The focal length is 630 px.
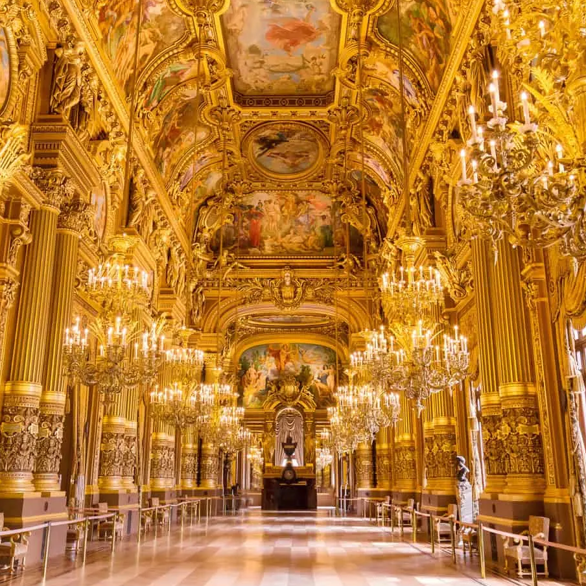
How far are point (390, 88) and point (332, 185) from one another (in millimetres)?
6724

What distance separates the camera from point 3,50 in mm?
9713

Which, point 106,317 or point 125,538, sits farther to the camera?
point 125,538

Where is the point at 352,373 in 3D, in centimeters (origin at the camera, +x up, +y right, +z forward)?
(-197, 147, 1560)

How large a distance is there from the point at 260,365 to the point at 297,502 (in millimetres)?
8319

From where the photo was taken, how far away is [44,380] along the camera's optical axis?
1086 centimetres

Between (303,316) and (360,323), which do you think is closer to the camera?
(360,323)

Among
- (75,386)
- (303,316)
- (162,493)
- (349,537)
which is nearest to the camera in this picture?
(75,386)

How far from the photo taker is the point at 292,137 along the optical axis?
2130 cm

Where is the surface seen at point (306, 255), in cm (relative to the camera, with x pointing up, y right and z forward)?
(155, 55, 2630)

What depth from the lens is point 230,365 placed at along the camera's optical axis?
31492mm

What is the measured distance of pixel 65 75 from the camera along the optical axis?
37.1ft

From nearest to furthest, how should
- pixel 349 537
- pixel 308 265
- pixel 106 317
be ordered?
pixel 106 317, pixel 349 537, pixel 308 265

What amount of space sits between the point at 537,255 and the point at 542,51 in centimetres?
511

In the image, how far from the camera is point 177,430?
864 inches

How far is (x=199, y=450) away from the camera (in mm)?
27796

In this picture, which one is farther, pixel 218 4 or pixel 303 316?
pixel 303 316

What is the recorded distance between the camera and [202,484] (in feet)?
87.9

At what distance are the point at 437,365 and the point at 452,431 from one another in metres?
7.05

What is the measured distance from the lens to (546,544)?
267 inches

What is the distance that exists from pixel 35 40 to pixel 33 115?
1.22 m

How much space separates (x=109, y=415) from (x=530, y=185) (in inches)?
506

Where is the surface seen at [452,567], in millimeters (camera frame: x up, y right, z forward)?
(-4306, 2496, 9983)
